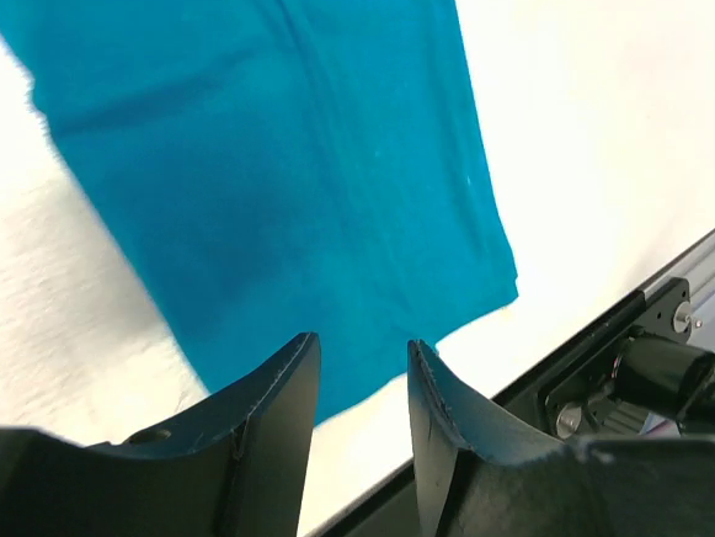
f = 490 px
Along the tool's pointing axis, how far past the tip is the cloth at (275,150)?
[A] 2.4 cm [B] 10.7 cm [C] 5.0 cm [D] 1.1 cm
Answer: [B] 10.7 cm
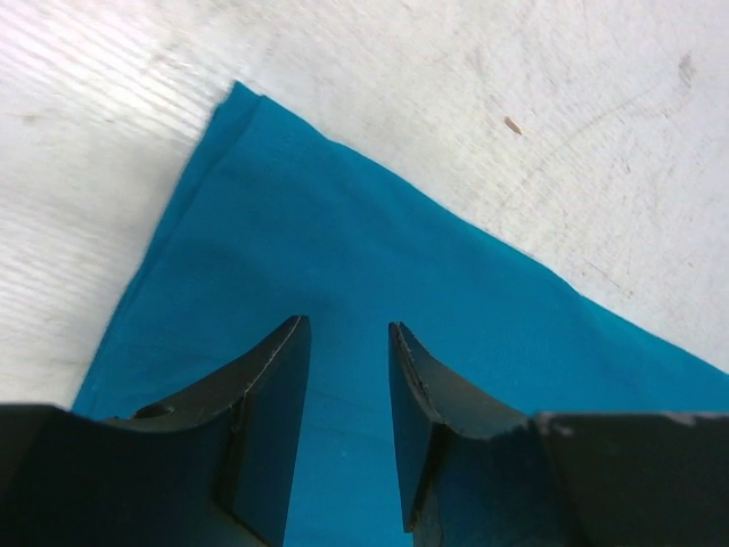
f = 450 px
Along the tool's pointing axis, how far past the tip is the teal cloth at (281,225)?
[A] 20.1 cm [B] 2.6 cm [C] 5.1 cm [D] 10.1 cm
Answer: [C] 5.1 cm
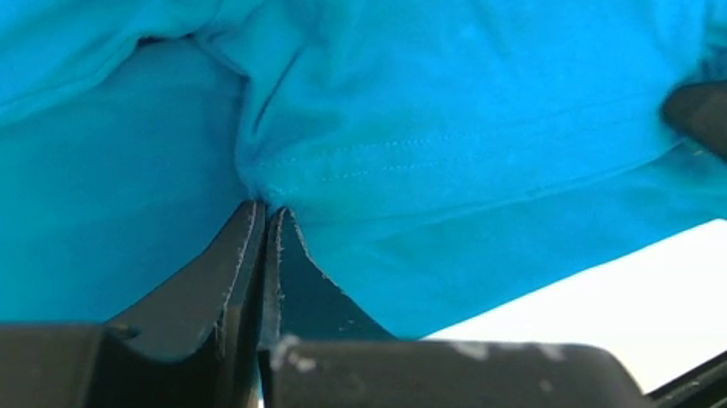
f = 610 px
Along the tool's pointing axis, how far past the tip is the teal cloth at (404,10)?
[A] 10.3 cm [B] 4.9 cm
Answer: [B] 4.9 cm
